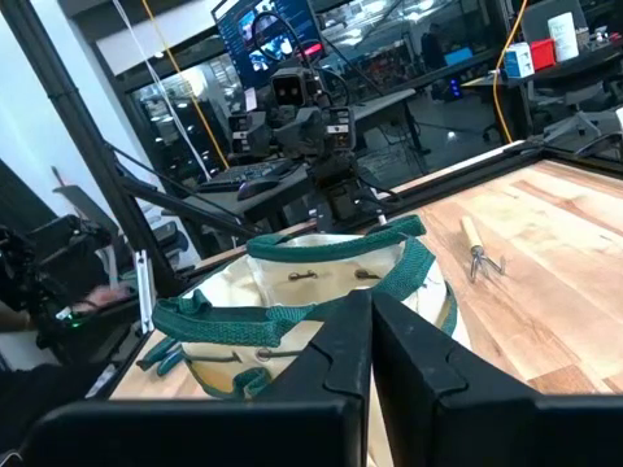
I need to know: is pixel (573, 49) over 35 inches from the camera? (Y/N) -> Y.
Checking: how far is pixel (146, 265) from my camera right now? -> 30.5 inches.
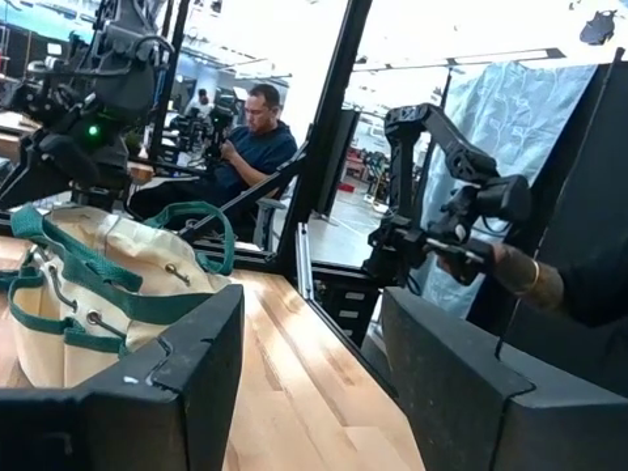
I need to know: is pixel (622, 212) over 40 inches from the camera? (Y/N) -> Y.
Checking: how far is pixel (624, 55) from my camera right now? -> 72.1 inches.
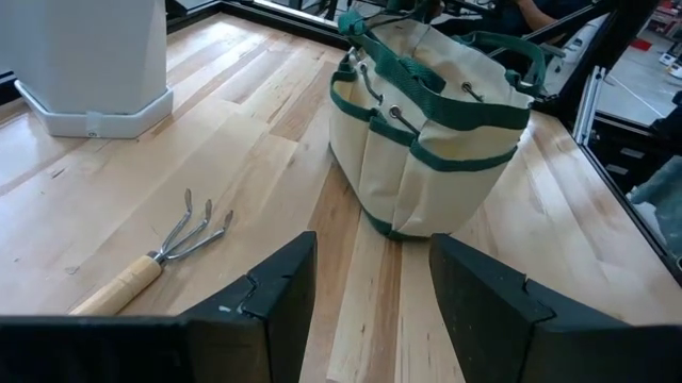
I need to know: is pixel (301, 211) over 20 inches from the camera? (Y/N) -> N.
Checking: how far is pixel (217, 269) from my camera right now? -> 9.8 inches.
